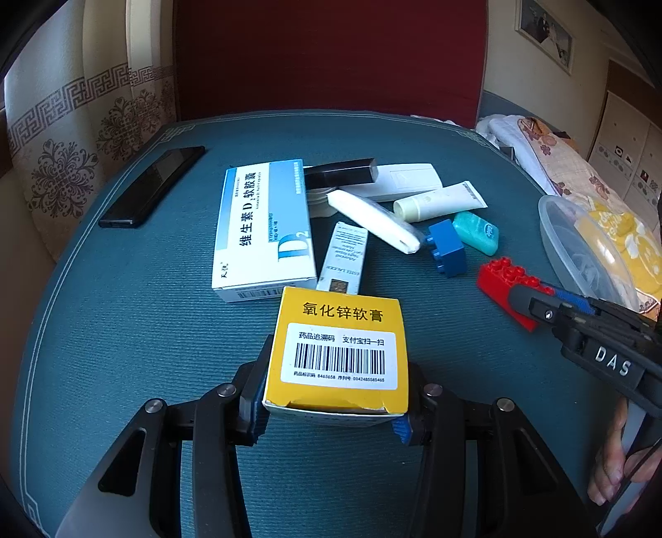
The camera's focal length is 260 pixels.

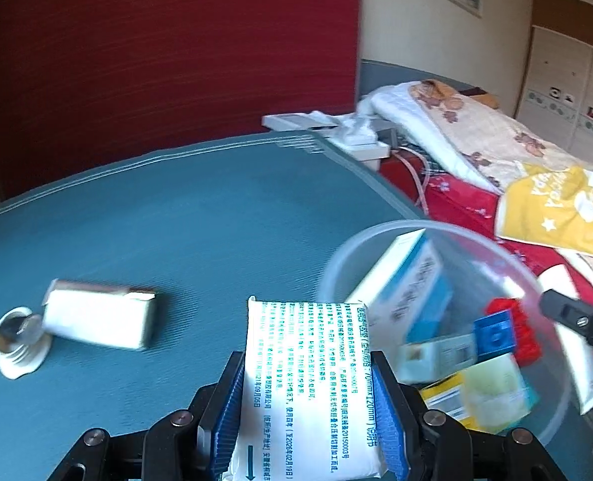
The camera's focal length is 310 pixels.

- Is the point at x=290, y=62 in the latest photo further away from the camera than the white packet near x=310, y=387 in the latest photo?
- yes
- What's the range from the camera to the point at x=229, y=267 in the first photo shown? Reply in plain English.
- Maybe 6 inches.
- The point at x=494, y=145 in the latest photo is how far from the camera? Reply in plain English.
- That's 48 inches.
